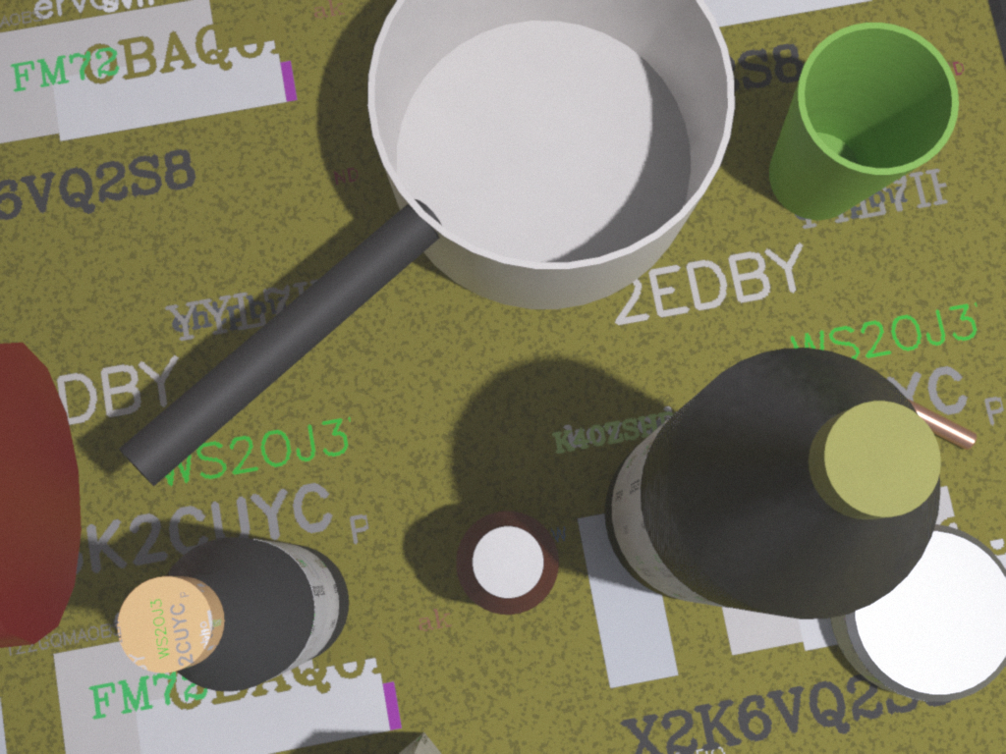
At what distance from the camera does the bottle at [780, 490] appear?
=> Roughly 13.3 inches
Check: the surface at [763, 624] nearer than 10 inches to camera? Answer yes or no.
=> No
So how far away from us is the cup at [862, 119] in this picture?
=> Roughly 24.2 inches
Estimate the real-world distance between the cup at [862, 119] and the bottle at [780, 490].
=> Roughly 13.4 inches
